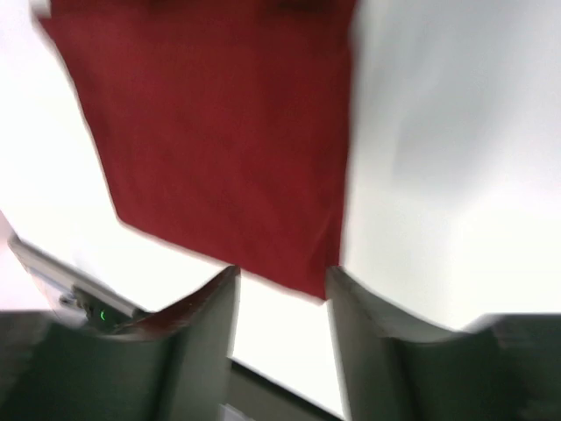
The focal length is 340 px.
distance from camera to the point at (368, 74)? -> 6.4 in
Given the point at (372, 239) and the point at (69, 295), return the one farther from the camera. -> the point at (69, 295)
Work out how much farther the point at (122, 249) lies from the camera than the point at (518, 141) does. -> 11.1 in
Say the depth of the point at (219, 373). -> 4.3 in
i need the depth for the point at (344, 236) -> 9.0 in
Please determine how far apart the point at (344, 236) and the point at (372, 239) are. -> 0.7 in
